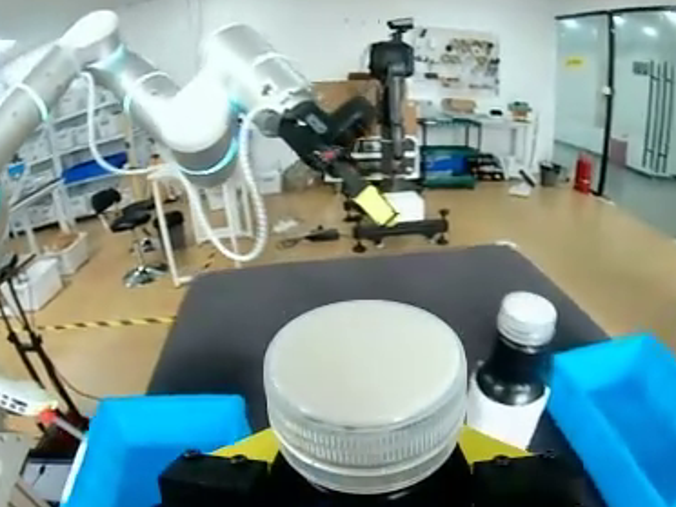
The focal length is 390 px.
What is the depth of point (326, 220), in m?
3.099
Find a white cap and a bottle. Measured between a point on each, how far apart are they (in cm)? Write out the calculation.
White cap: at (362, 373), depth ≈ 8.0 cm
Bottle: at (507, 386), depth ≈ 26.8 cm
Difference across the image ≈ 10.8 cm
Depth difference = 26.8 - 8.0 = 18.8 cm
Straight-line distance = √(difference across the image² + depth difference²) = √(10.8² + 18.8²) = 21.7 cm
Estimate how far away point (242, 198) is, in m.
2.893
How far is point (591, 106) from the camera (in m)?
3.777
